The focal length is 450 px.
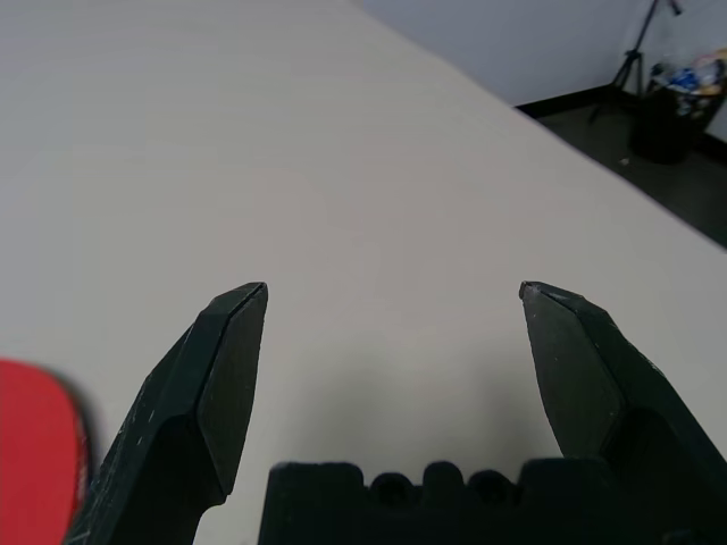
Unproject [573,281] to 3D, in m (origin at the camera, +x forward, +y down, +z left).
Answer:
(0.213, 0.004, -0.103)

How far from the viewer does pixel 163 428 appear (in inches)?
2.81

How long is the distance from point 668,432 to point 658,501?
0.040 ft

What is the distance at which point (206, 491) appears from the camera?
3.28 inches

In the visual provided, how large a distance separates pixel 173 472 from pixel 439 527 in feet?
0.145

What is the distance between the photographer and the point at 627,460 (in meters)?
0.080

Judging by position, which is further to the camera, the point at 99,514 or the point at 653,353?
the point at 653,353

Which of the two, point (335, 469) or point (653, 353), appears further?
point (653, 353)

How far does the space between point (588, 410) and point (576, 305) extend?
2.3 centimetres

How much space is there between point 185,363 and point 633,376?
0.082m

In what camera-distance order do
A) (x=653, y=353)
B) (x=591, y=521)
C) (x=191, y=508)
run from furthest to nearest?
(x=653, y=353), (x=191, y=508), (x=591, y=521)

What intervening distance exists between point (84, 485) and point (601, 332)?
16.8 cm

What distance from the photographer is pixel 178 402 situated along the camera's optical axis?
2.95 inches

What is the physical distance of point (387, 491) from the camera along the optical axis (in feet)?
0.206

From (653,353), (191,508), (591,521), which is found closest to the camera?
(591,521)

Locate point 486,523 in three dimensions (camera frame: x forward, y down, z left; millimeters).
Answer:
(55, 31, -16)

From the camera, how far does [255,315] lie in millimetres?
110

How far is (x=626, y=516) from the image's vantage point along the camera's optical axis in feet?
0.180

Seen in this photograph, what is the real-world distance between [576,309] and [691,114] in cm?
161.8

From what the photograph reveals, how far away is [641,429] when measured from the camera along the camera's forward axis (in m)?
0.076

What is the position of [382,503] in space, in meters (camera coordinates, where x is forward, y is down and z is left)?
(0.061, 0.032, -0.003)

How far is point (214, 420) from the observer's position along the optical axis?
0.267 feet
